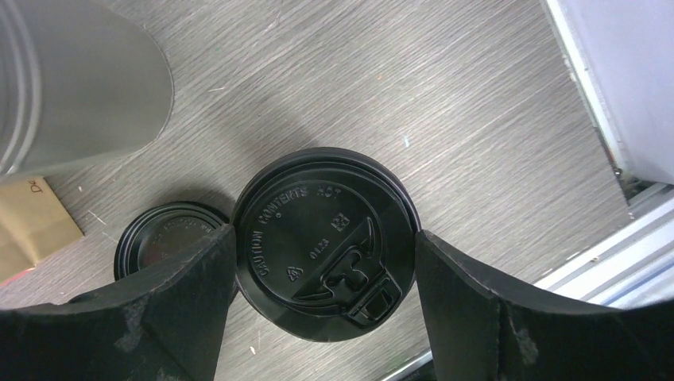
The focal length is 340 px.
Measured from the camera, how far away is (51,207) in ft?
0.82

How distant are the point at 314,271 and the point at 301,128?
0.472 ft

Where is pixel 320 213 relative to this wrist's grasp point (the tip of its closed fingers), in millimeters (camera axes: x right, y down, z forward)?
(-2, -10, -2)

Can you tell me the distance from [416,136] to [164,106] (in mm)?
190

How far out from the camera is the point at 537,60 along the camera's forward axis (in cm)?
27.1

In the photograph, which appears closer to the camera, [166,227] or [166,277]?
[166,277]

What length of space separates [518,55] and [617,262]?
219 millimetres

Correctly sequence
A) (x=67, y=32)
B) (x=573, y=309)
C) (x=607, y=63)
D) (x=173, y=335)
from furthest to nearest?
(x=607, y=63), (x=67, y=32), (x=173, y=335), (x=573, y=309)

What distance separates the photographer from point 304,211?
0.484 ft

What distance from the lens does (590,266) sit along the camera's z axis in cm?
32.0

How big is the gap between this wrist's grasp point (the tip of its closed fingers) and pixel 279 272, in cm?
2.6

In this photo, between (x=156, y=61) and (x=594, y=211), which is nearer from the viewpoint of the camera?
(x=156, y=61)

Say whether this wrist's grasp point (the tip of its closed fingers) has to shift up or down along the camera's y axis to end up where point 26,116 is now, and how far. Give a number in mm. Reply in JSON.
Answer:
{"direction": "up", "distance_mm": 46}

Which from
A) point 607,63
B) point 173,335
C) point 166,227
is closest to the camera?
point 173,335

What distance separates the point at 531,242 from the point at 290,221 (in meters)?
0.26

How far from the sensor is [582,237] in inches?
12.27

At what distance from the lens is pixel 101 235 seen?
27.2 cm

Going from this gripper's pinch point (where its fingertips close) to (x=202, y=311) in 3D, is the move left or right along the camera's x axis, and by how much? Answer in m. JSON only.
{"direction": "left", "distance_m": 0.037}

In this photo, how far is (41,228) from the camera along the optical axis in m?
0.23

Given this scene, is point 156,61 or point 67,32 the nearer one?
point 67,32

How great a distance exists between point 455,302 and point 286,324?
0.08 meters

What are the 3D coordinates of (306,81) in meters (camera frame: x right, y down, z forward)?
(-0.020, -0.086, 0.259)

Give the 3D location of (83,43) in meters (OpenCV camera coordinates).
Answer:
(-0.112, -0.068, 0.152)

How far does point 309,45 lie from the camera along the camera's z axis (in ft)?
0.83

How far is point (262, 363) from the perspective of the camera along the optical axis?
31.2 cm

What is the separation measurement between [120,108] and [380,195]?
150 mm

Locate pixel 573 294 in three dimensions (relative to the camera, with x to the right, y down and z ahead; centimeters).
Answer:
(23.0, 9.6, 32.5)
